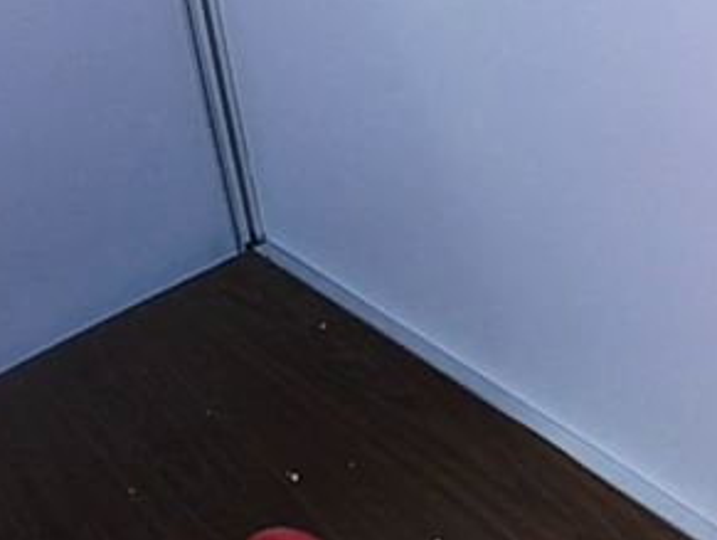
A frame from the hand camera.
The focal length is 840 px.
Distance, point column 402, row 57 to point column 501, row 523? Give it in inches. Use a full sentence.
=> Point column 402, row 57 and point column 501, row 523 are 15 in apart.
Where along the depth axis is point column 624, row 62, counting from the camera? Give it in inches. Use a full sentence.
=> The range from the camera to point column 624, row 62 is 20 in.
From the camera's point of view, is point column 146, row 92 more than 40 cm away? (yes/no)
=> yes
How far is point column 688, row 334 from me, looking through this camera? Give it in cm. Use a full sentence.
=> Looking through the camera, point column 688, row 334 is about 54 cm away.
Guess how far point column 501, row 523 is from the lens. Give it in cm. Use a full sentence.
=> The z-distance from the camera to point column 501, row 523 is 60 cm.
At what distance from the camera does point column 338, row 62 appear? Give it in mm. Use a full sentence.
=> Point column 338, row 62 sits 760 mm from the camera.
